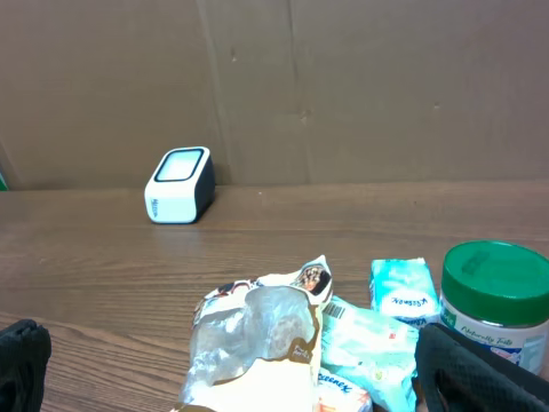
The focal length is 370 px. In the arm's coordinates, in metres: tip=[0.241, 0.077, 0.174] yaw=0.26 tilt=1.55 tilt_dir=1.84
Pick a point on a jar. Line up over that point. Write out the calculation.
Jar: at (500, 280)
Spot straight below the gripper: below the image
Error right in the image ≈ 0.153 m
Error up in the image ≈ 0.126 m
Image right, in the arm's axes = (cos(yaw), sin(yaw)) = (cos(0.26), sin(0.26)) = (0.966, 0.257)
Image up, in the arm's axes = (-sin(yaw), cos(yaw)) = (-0.257, 0.966)
Move = error right × image right + error up × image up = 0.153 × (0.966, 0.257) + 0.126 × (-0.257, 0.966) = (0.115, 0.161) m
New position = tip + move = (0.241, 0.077) + (0.115, 0.161) = (0.356, 0.238) m
Distance to move = √(0.115² + 0.161²) = 0.198 m
Lined up to begin with (within 0.02 m)? 0.198 ≥ 0.02, so no
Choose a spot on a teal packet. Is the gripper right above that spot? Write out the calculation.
Teal packet: at (368, 341)
Spot straight below the gripper: below the image
Error right in the image ≈ 0.072 m
Error up in the image ≈ 0.144 m
Image right, in the arm's axes = (cos(yaw), sin(yaw)) = (cos(0.26), sin(0.26)) = (0.966, 0.257)
Image up, in the arm's axes = (-sin(yaw), cos(yaw)) = (-0.257, 0.966)
Move = error right × image right + error up × image up = 0.072 × (0.966, 0.257) + 0.144 × (-0.257, 0.966) = (0.033, 0.158) m
New position = tip + move = (0.241, 0.077) + (0.033, 0.158) = (0.274, 0.235) m
Distance to move = √(0.033² + 0.158²) = 0.161 m
Lined up (within 0.02 m)? 0.161 ≥ 0.02, so no
